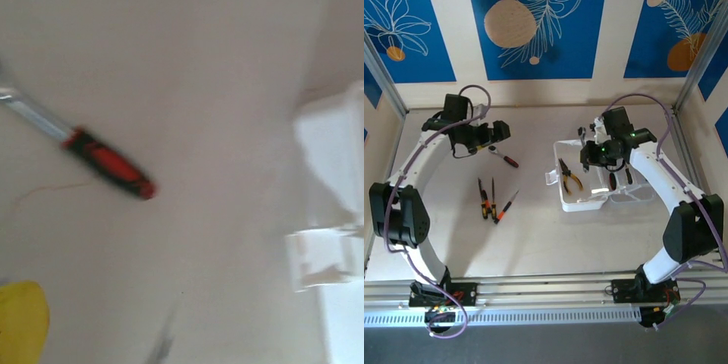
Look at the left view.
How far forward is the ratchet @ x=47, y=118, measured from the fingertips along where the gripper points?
About 6.1 inches along the axis.
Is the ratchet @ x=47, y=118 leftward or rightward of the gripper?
The answer is left.
